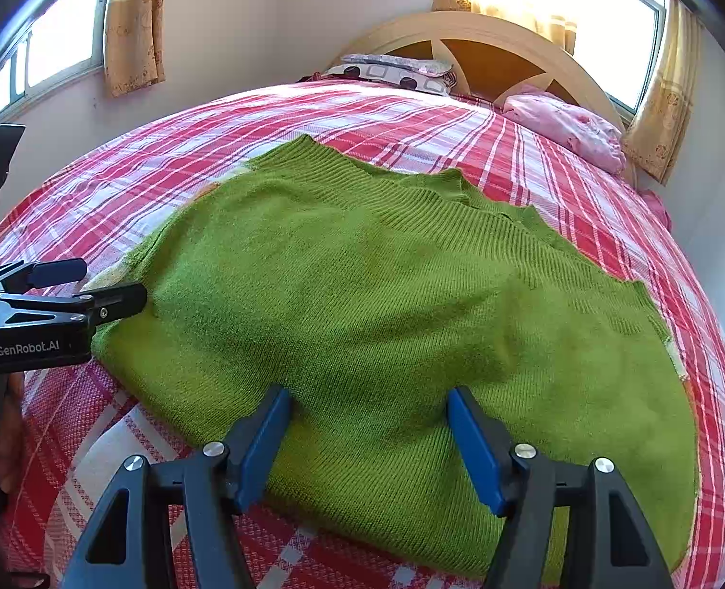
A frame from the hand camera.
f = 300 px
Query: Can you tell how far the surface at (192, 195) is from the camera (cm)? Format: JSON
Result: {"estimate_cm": 24.0}
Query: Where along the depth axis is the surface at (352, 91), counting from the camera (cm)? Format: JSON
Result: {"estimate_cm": 78.0}
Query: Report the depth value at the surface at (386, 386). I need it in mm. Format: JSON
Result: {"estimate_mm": 108}
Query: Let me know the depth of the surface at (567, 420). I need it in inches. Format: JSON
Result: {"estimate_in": 3.9}
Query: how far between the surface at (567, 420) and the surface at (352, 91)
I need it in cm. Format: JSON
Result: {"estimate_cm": 98.7}
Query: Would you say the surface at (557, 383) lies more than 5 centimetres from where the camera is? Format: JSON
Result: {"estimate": true}
